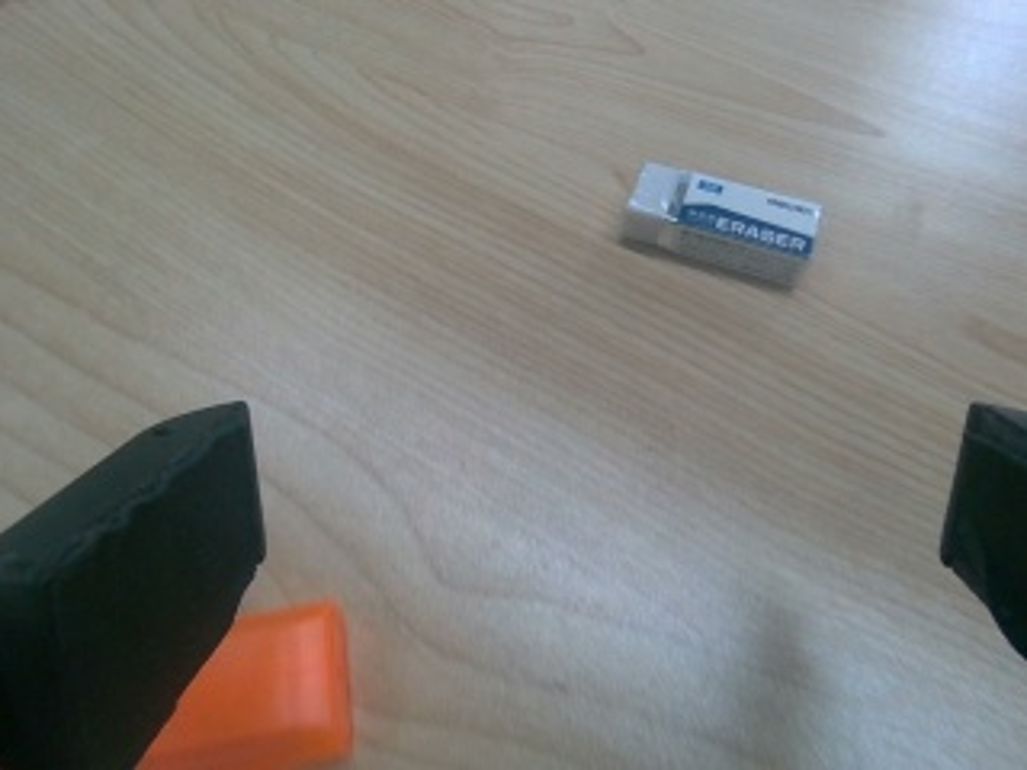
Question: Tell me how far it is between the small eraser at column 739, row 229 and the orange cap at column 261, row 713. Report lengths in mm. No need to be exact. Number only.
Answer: 133

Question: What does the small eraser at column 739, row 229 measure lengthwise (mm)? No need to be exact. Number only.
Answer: 42

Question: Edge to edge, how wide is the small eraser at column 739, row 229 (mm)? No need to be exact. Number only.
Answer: 18

